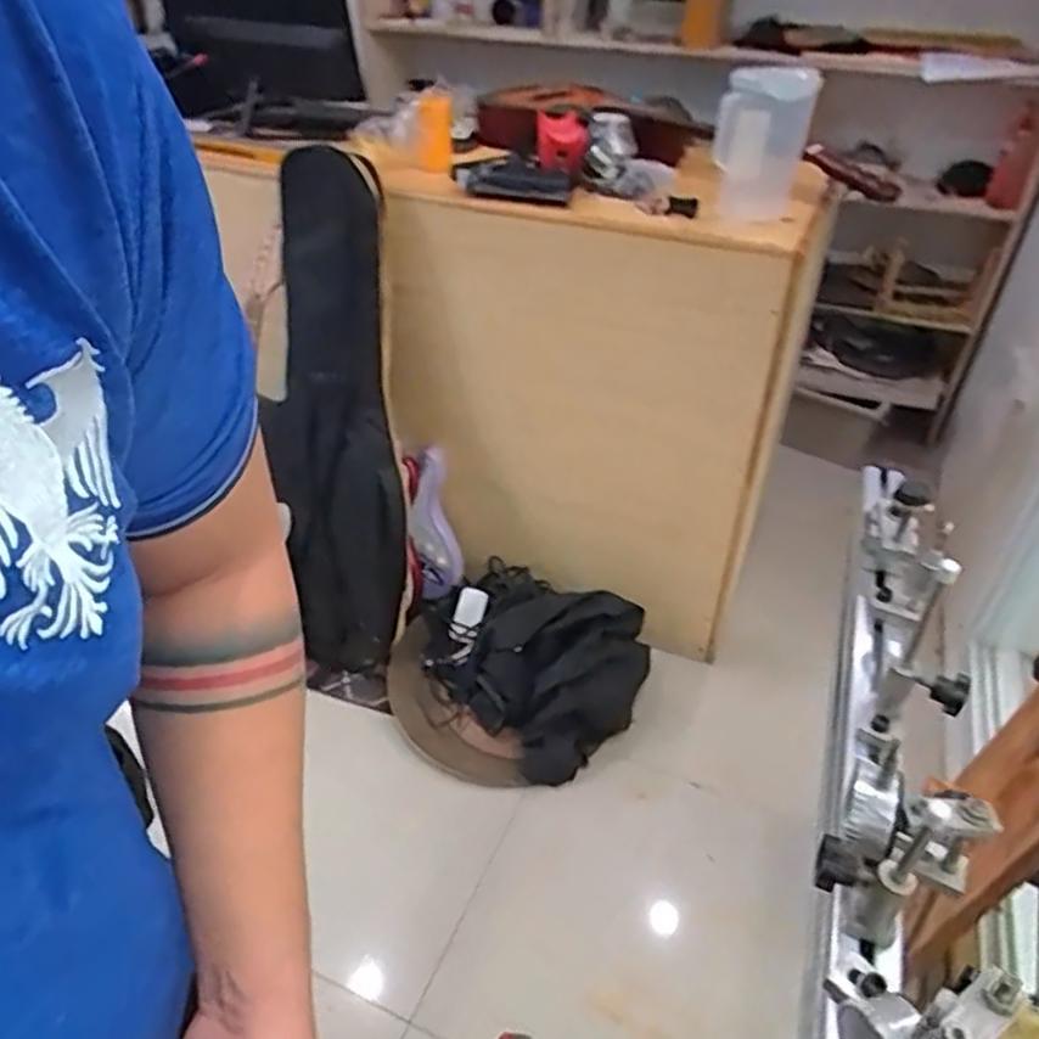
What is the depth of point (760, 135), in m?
1.260
